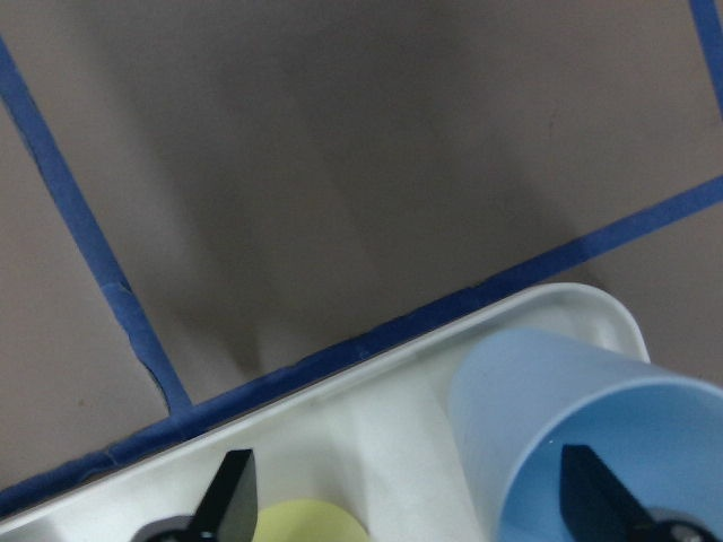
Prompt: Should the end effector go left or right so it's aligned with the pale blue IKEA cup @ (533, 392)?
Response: right

